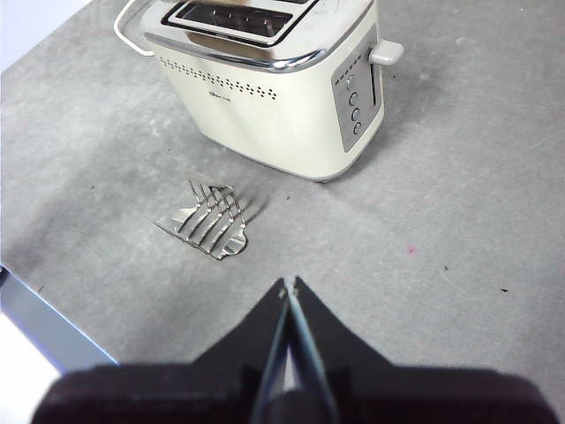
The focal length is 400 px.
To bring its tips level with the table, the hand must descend eleven inches.
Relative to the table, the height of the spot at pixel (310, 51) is seven inches.
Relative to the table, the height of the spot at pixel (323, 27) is seven inches.
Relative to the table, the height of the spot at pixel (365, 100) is three inches.
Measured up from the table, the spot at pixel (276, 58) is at seven inches.
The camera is fifteen inches above the table.
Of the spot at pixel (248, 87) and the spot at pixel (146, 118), the spot at pixel (146, 118) is lower.
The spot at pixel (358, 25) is seven inches above the table.
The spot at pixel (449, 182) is zero inches above the table.
